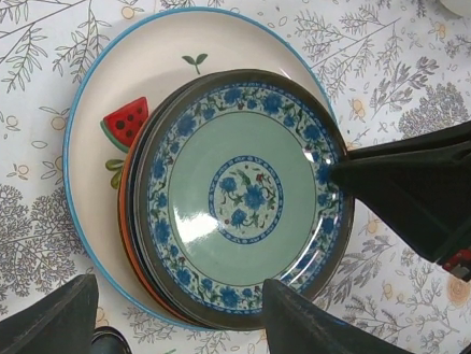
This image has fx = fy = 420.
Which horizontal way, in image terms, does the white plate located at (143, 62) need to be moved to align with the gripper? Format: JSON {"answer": "right"}
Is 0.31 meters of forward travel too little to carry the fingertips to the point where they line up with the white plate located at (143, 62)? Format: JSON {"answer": false}
